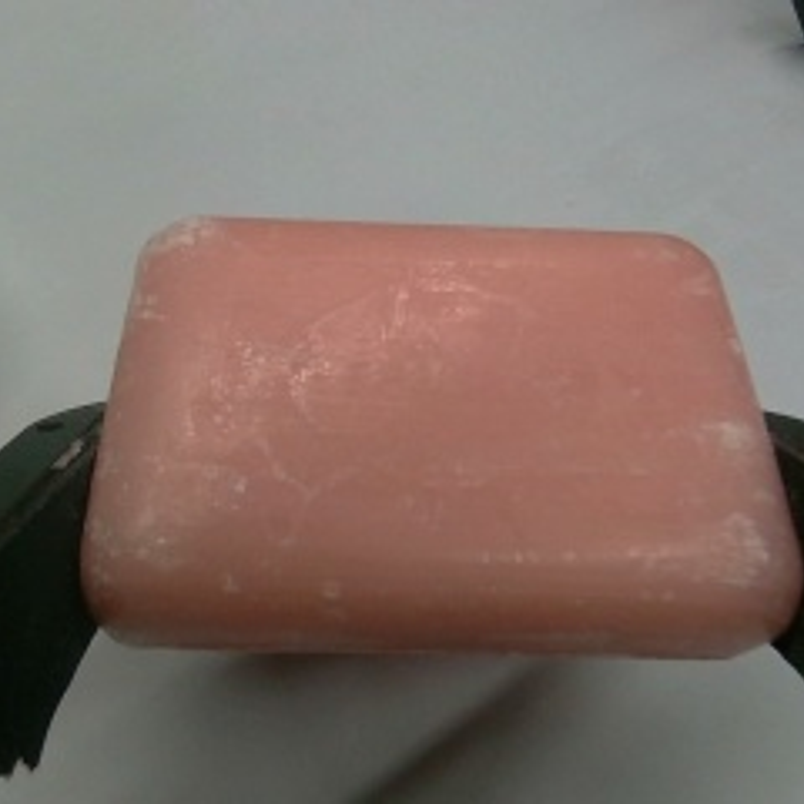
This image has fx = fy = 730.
1. Could you estimate how far the pink soap bar is from the camera? Round it. Spell it out.
Seven centimetres.
2. How long is the pink soap bar in actual size? Round it. Spell it out.
Seven centimetres.
